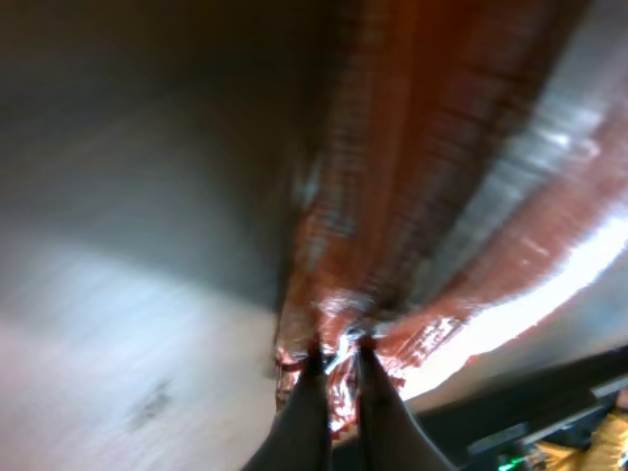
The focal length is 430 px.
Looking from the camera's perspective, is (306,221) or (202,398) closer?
(306,221)

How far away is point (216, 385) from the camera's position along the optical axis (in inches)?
4.18

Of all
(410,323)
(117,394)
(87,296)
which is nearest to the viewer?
(87,296)

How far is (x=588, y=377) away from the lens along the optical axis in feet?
1.002

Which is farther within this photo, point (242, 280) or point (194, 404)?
point (194, 404)

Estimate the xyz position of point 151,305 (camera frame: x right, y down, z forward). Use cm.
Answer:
(-2.8, 1.2, 7.3)

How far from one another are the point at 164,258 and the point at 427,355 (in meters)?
0.094

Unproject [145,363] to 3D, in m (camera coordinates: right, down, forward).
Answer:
(-0.034, 0.026, 0.086)

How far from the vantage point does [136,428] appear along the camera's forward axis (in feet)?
0.354

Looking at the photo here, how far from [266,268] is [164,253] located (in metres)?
0.019

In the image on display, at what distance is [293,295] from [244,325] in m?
0.012

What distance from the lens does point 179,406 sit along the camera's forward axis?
4.23 inches

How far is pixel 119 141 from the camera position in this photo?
4.8 centimetres

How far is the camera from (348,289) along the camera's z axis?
0.093 m

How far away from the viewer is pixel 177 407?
108mm

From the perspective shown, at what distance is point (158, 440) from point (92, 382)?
0.045 meters

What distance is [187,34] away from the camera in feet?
0.141

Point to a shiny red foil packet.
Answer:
[441,196]
